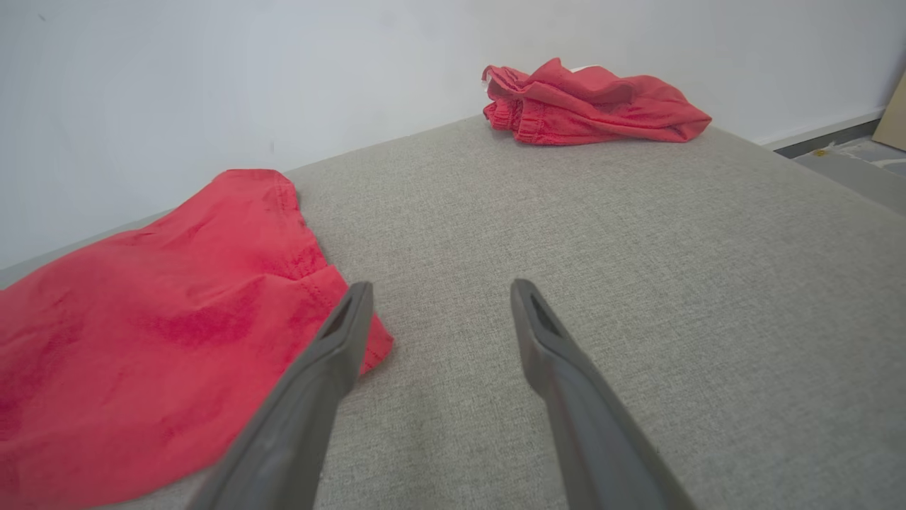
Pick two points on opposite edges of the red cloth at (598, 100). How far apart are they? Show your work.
Real span ≈ 16.0 cm
Edges: (492, 103), (685, 98)
Span in pixels = √((685 - 492)² + (103 - 98)²) = 193 px
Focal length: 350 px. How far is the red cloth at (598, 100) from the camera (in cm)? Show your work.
Distance = focal length · real span / span in pixels = 350 · 16.0 / 193 = 29.0 cm
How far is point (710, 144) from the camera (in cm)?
26.7
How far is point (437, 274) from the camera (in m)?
0.21
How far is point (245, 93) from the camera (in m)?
0.50
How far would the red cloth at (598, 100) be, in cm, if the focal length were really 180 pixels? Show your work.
Distance = focal length · real span / span in pixels = 180 · 16.0 / 193 = 14.9 cm
